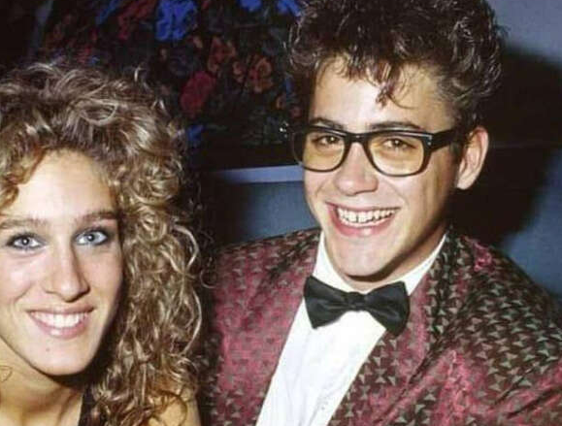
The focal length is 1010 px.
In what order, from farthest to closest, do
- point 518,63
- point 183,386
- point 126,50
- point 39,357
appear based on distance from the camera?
1. point 518,63
2. point 126,50
3. point 183,386
4. point 39,357

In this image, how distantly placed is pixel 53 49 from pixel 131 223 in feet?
5.12

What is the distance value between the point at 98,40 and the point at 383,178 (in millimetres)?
1520

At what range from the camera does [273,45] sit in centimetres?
284

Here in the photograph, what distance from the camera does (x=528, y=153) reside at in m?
3.41

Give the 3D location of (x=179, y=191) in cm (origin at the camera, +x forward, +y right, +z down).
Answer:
(181, -18, -4)

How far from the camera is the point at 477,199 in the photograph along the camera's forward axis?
2577 mm

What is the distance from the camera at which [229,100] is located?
9.41 ft

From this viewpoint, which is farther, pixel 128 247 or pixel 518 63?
pixel 518 63

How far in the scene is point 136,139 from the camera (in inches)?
66.7

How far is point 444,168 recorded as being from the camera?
6.03 ft

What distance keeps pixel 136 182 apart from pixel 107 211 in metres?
0.11

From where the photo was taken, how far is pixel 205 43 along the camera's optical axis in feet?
9.50

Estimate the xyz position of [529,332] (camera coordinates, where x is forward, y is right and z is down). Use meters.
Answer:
(1.72, 0.41, 0.20)

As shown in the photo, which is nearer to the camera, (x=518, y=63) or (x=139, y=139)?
(x=139, y=139)

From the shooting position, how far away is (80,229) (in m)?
1.58

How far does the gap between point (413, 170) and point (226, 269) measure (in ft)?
1.54

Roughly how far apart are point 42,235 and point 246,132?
55.0 inches

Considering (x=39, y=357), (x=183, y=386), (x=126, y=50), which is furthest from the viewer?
(x=126, y=50)

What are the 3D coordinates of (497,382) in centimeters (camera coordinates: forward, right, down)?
(168, 35, 28)

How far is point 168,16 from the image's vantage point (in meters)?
2.95

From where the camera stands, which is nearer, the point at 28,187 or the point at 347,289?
the point at 28,187

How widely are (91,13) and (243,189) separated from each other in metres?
1.02
